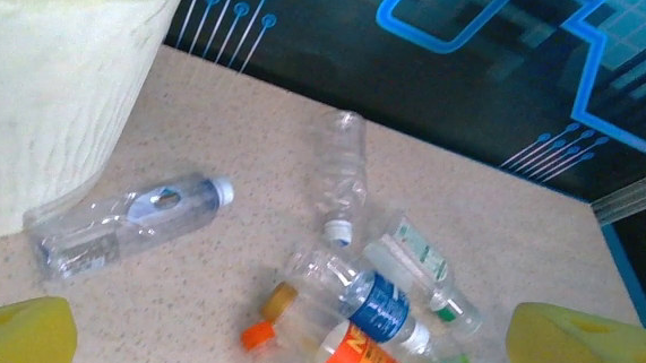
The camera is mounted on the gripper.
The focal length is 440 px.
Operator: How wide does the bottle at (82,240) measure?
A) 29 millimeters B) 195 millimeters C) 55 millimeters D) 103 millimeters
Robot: C
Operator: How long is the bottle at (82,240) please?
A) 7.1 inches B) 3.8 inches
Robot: A
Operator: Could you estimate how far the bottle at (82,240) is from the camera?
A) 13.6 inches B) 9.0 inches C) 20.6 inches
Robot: A
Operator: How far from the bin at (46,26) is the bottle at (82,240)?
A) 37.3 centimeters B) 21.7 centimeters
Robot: B
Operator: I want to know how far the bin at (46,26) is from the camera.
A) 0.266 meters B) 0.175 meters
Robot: B
